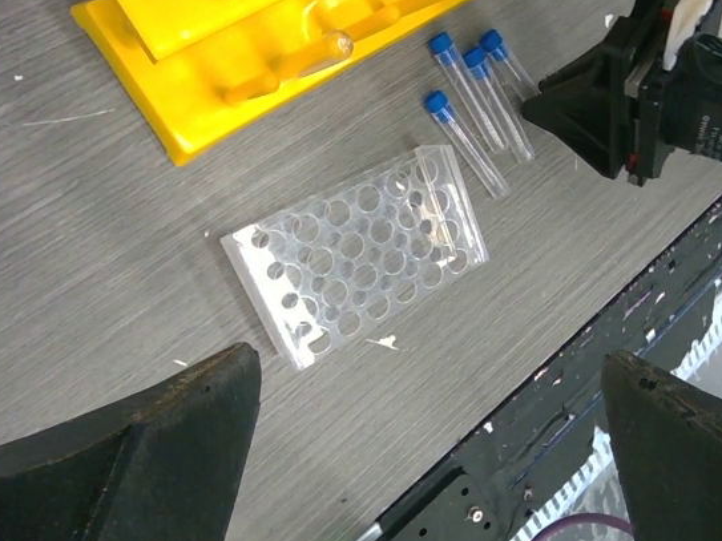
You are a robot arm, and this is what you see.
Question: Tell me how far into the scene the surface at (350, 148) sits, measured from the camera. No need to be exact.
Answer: Close to 34 centimeters.

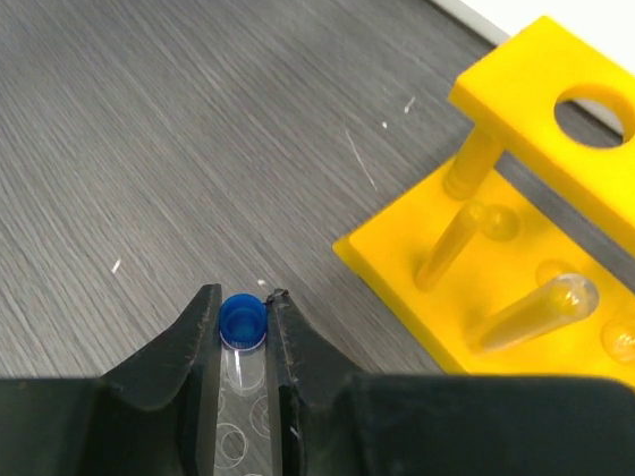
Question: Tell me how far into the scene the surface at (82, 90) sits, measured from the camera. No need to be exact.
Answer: Close to 26 centimeters.

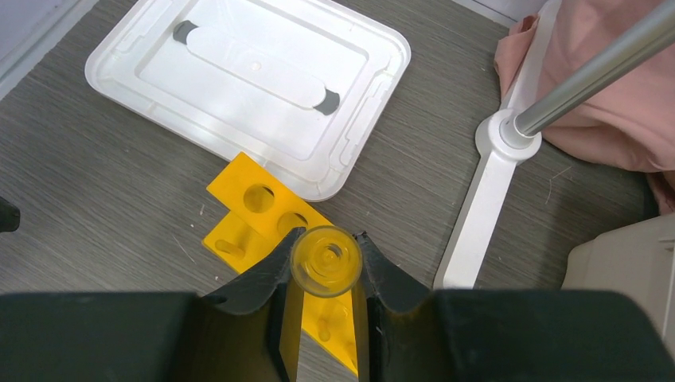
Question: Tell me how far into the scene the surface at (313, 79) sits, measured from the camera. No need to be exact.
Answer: Close to 37 centimeters.

